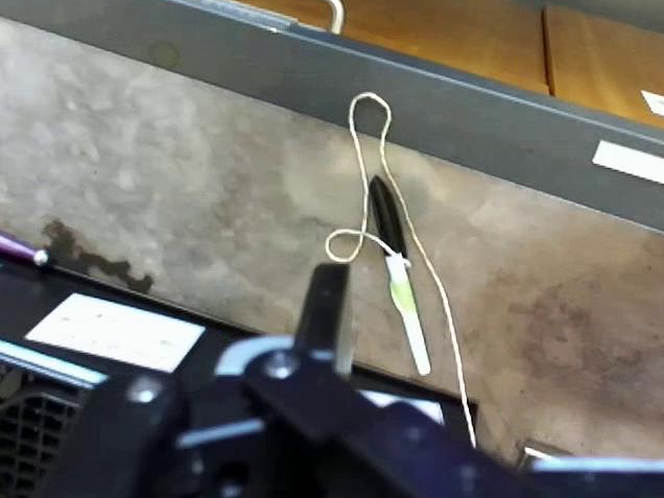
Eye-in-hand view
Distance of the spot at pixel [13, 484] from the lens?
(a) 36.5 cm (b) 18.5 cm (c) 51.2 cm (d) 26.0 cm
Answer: c
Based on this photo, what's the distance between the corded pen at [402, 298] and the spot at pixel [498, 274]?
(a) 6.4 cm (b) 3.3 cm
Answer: a
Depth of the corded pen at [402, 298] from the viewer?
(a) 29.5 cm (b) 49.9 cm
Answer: b
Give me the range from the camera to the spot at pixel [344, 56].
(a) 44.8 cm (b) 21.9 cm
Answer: a
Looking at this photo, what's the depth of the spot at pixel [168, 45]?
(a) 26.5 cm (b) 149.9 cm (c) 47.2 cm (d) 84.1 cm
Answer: c
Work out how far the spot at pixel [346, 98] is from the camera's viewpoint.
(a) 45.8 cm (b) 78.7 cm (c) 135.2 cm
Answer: a
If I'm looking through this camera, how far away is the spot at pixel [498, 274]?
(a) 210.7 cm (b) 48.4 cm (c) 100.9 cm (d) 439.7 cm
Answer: b
